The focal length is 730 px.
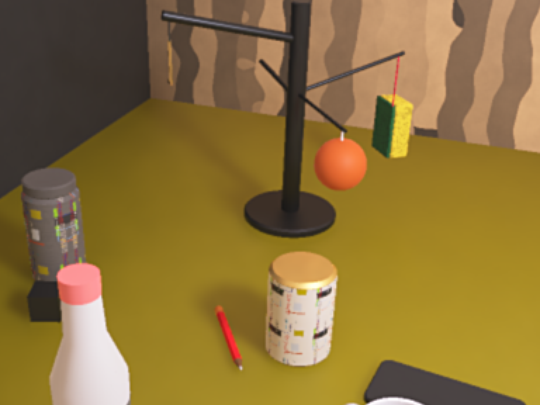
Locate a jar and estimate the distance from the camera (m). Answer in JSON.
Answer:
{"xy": [52, 221], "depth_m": 0.879}

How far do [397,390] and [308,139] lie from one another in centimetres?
74.2

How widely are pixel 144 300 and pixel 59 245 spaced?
4.85 inches

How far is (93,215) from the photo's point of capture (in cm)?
110.5

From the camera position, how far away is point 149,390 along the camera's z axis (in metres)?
0.757

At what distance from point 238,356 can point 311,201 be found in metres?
0.400

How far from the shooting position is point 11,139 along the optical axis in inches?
45.36

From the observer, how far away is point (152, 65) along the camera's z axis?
5.186 ft

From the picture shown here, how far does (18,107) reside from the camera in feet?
3.797

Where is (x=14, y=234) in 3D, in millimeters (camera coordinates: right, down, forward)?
(-366, 46, 1046)

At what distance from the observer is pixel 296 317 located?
76.5 centimetres

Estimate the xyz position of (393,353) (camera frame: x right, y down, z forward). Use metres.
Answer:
(0.142, 0.174, 0.826)

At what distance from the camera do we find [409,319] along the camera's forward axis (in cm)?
88.8

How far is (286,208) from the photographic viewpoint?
43.55 inches
